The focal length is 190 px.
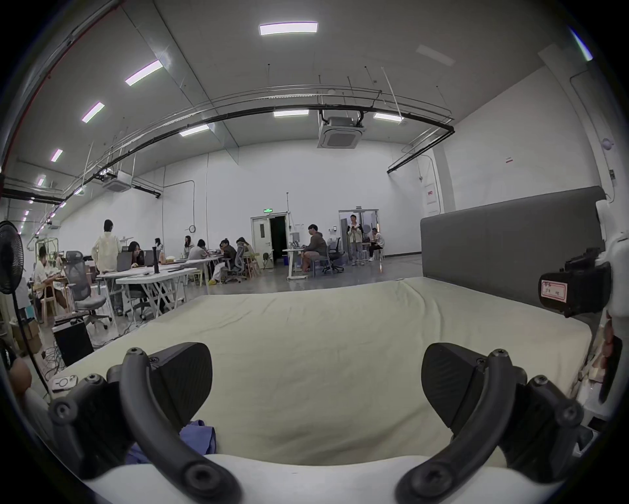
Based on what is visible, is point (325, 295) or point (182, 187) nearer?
point (325, 295)

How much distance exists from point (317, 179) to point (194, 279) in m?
5.652

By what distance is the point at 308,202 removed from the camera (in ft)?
23.255

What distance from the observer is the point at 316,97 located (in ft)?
13.855

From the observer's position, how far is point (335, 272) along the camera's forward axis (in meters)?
5.173

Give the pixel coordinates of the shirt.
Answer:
[197, 436]

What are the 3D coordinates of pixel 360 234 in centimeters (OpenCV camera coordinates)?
(166.8, -67.6, 666.9)

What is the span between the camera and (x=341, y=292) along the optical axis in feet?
4.216

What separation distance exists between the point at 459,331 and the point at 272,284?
13.038ft

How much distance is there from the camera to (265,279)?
480.8 cm

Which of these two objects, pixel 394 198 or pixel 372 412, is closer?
pixel 372 412

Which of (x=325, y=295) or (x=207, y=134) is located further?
(x=207, y=134)

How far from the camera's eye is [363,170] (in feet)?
23.536

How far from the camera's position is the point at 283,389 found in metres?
0.392

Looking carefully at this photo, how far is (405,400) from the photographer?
299 millimetres

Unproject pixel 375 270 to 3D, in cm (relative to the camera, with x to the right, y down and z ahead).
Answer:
(169.1, 50.5, 498.1)

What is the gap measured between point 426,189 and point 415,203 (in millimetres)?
857

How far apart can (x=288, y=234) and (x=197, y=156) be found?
218.19 inches
